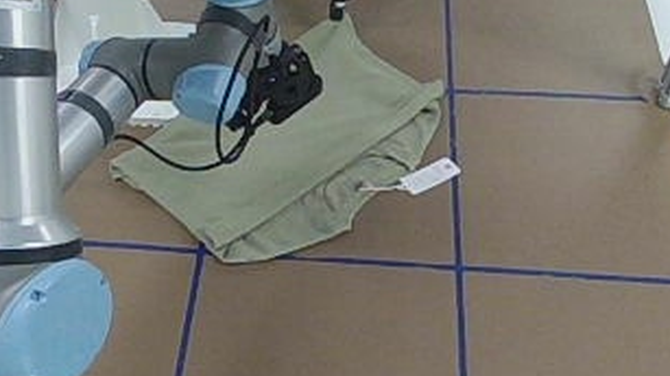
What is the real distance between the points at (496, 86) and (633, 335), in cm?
54.5
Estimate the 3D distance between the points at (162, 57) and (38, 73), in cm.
30.9
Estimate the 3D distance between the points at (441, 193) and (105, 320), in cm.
74.1
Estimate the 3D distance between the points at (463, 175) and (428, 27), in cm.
39.0
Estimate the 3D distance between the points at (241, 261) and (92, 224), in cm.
25.2
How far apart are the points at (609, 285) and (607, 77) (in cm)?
47.8
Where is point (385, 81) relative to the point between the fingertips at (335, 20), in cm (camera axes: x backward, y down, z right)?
4.3, 12.6, 9.0
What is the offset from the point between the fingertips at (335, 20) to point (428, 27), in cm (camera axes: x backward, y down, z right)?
-5.2, -0.4, 18.5
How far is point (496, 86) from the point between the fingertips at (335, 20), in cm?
32.6
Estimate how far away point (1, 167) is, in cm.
64.6
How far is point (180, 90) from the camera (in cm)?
90.8
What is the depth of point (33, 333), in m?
0.65
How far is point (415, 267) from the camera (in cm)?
123.4
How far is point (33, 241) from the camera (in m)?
0.66
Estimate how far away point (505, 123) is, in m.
1.42
